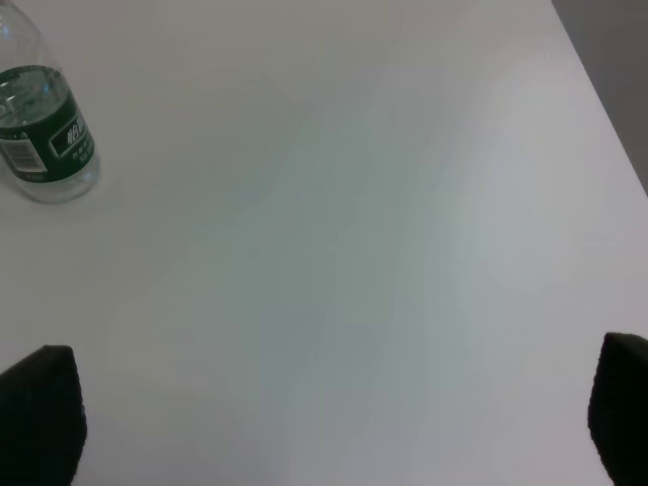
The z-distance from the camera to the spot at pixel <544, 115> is 491 mm.
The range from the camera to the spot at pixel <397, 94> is 508 mm.
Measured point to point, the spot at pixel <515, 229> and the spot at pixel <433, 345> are 111 mm apart.
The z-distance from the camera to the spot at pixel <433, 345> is 369 mm.
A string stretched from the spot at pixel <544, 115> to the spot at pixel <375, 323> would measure 238 mm.
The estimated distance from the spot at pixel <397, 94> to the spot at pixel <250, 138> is 129 mm.
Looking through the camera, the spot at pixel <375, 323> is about 379 mm away.
